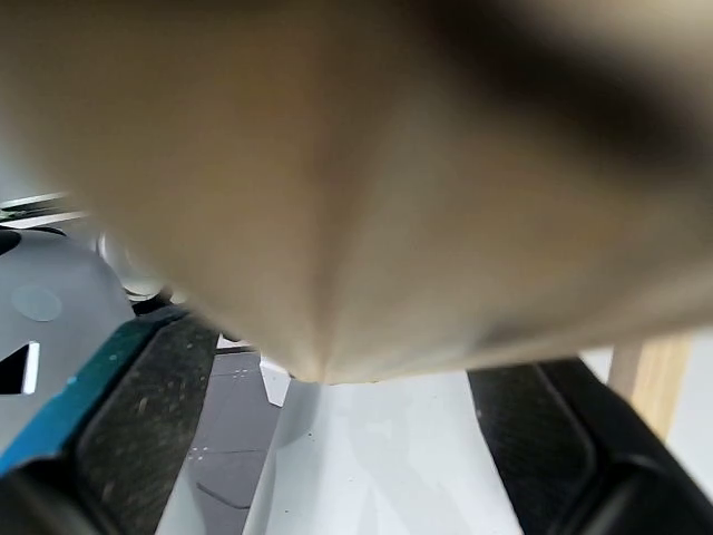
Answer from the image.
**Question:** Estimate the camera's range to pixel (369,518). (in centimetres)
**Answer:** Approx. 32.4 cm.

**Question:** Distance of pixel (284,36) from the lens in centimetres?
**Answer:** Approx. 8.1 cm.

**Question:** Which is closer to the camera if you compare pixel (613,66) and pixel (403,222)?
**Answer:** Pixel (403,222).

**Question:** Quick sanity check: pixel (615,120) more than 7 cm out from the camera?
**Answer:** Yes.

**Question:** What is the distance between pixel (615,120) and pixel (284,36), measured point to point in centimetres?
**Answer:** Approx. 9.2 cm.

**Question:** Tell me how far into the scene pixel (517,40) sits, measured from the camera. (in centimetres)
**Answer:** Approx. 8.7 cm.

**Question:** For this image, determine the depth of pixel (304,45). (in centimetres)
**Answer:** Approx. 8.0 cm.

